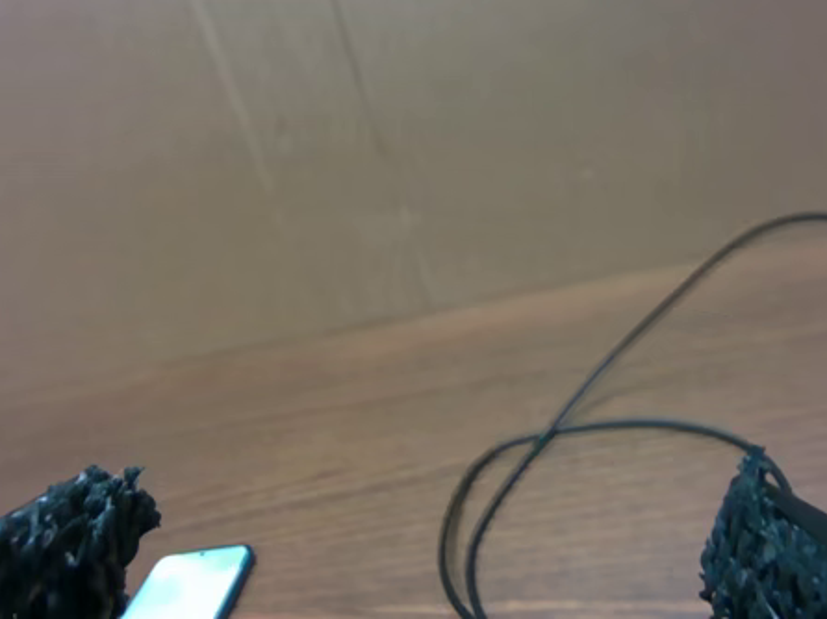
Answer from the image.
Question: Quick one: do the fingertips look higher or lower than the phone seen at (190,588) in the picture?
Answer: Higher

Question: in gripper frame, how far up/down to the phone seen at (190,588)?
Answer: 10.2 inches down

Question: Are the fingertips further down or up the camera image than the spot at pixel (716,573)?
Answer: Up

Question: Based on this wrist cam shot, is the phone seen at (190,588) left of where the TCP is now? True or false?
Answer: True

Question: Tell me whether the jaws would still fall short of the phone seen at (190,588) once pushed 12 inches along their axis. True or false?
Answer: False

